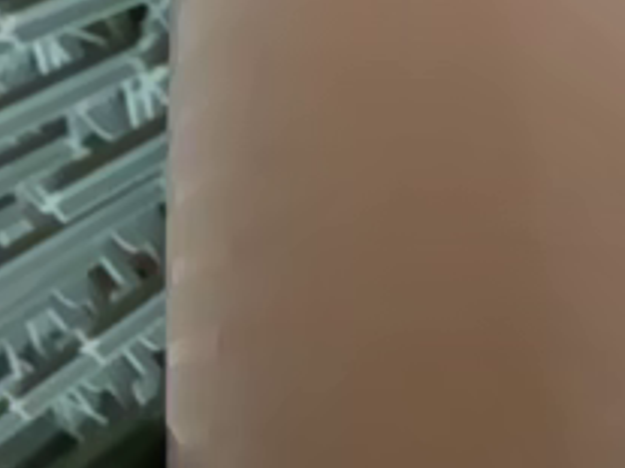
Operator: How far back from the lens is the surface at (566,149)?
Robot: The camera is 7.2 centimetres from the surface at (566,149).
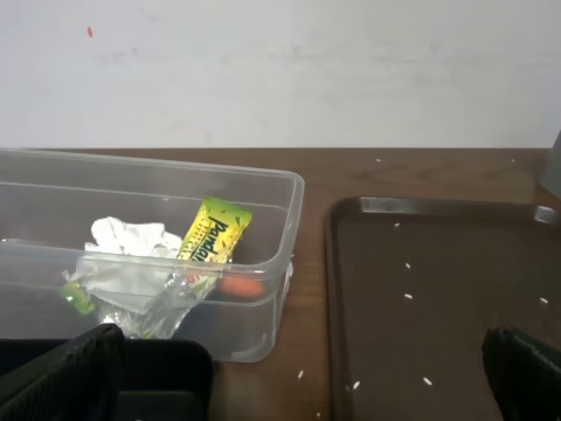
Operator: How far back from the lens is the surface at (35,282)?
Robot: The camera is 25.0 centimetres from the surface at (35,282).
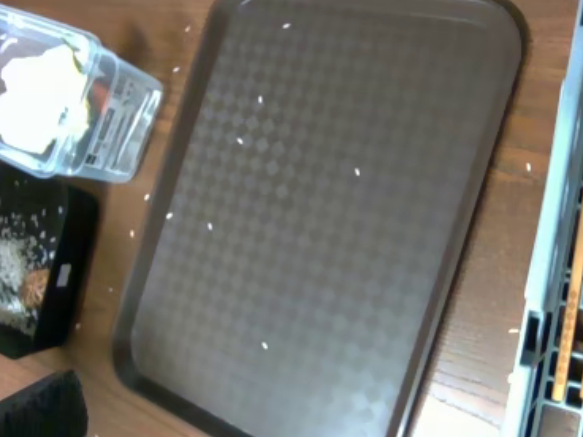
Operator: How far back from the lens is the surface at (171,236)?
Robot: The camera is 51.4 centimetres from the surface at (171,236).
